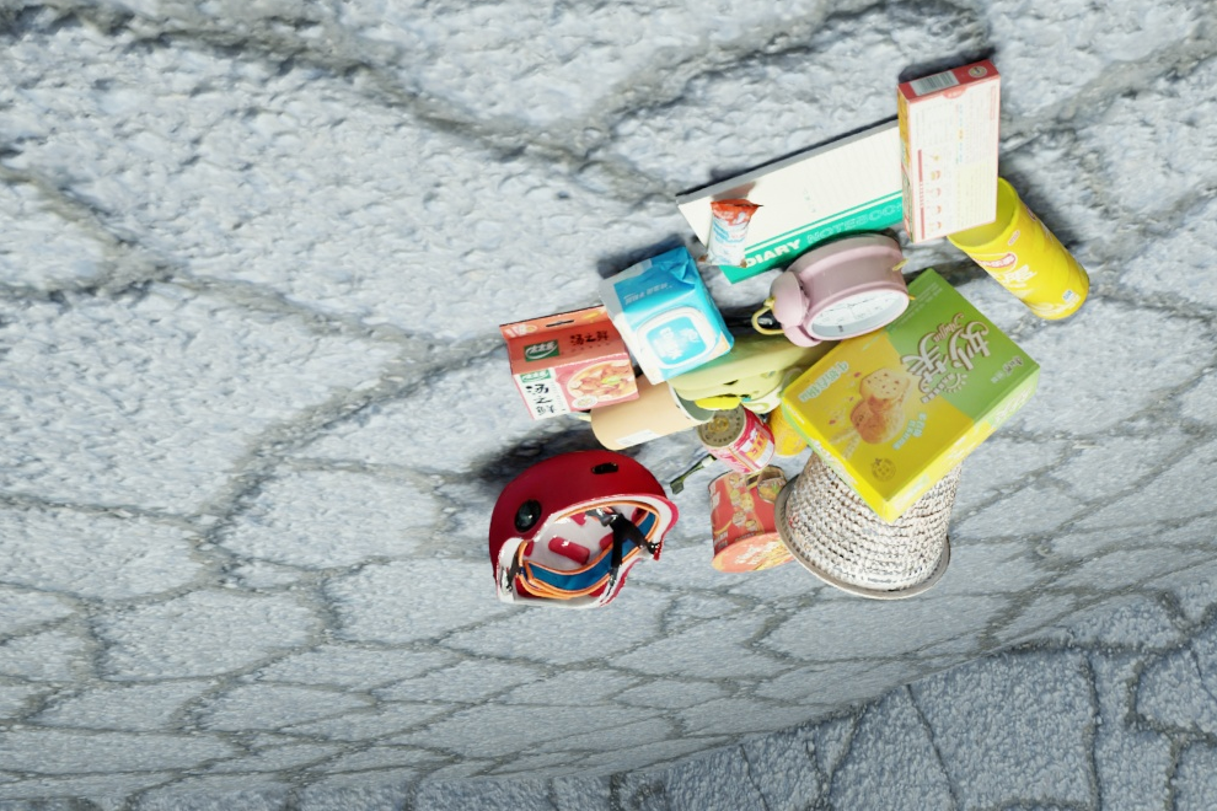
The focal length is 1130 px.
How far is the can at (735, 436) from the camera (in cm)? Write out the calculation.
Edges: (717, 410), (762, 469)
Real span parallel to the image plane ≈ 8.4 cm
Span in the image = √((762 − 717)² + (469 − 410)²) = 74 px
Depth = focal length × real span ÷ span in the image = 1130 × 8.4 ÷ 74 = 128.3 cm
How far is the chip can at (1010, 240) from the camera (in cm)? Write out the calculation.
Edges: (970, 228), (1070, 315)
Real span parallel to the image plane ≈ 12.7 cm
Span in the image = √((1070 − 970)² + (315 − 228)²) = 133 px
Depth = focal length × real span ÷ span in the image = 1130 × 12.7 ÷ 133 = 107.9 cm
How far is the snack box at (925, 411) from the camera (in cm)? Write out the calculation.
Edges: (825, 465), (987, 318)
Real span parallel to the image plane ≈ 21.6 cm
Span in the image = √((987 − 825)² + (465 − 318)²) = 219 px
Depth = focal length × real span ÷ span in the image = 1130 × 21.6 ÷ 219 = 111.5 cm
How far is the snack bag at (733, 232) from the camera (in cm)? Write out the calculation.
Edges: (733, 198), (733, 266)
Real span parallel to the image plane ≈ 5.8 cm
Span in the image = 266 − 198 = 68 px
Depth = focal length × real span ÷ span in the image = 1130 × 5.8 ÷ 68 = 96.4 cm
